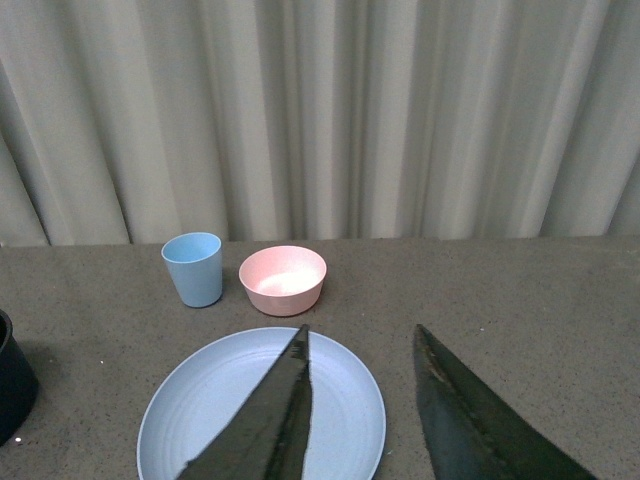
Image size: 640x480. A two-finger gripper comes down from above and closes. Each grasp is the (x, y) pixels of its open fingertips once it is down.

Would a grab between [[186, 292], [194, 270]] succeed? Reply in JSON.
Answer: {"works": true}

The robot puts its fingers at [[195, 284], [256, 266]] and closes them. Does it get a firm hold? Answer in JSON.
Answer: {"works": false, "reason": "finger_hits_object"}

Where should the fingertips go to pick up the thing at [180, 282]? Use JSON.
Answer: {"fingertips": [[166, 284], [229, 268]]}

